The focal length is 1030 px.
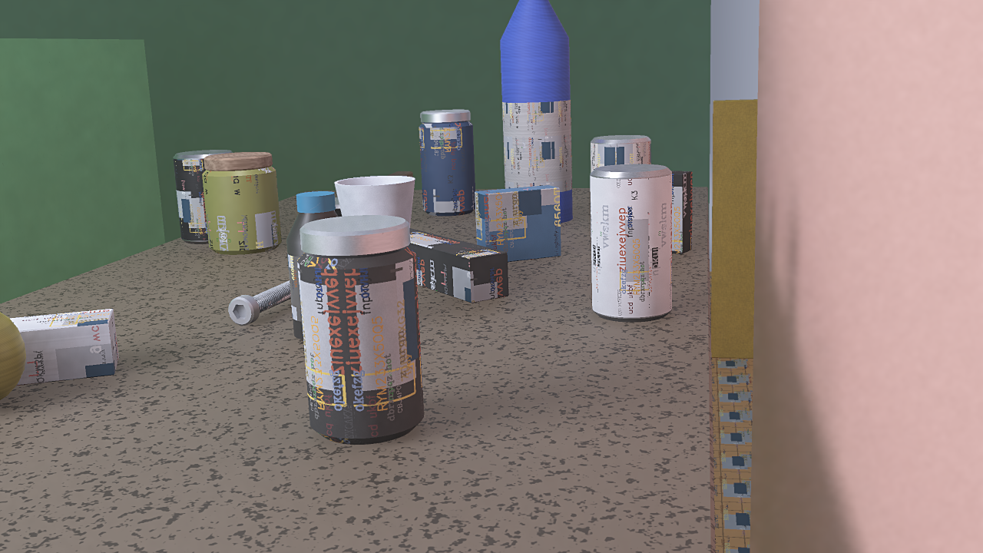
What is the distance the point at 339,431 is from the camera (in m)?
0.59

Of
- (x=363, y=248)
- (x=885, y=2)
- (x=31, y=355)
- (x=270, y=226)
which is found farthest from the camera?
(x=270, y=226)

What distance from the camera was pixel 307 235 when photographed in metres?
0.58

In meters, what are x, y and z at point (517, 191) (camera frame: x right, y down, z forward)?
(0.028, -0.089, 1.086)

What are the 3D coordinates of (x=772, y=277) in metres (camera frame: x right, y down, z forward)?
(0.330, 0.001, 1.213)

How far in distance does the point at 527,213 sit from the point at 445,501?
608 mm

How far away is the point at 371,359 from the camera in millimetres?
579

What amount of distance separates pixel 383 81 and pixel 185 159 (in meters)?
2.95

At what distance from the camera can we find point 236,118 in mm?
3682

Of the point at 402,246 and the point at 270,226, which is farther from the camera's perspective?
the point at 270,226

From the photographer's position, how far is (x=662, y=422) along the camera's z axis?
2.012 feet

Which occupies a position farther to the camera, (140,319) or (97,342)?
(140,319)

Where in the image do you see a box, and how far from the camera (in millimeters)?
(520,221), 1093 millimeters

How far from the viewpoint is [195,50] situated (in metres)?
3.54

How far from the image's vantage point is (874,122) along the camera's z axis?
496 mm

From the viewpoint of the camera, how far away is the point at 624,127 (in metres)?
5.28

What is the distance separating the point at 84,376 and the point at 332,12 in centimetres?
336.7

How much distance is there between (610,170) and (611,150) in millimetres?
427
